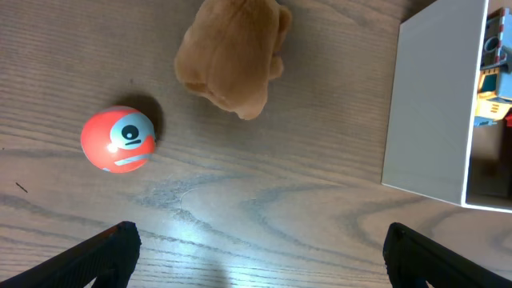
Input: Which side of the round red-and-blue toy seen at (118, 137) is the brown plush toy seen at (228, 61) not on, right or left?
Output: left
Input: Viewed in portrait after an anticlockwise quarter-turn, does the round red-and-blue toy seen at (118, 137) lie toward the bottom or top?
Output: bottom
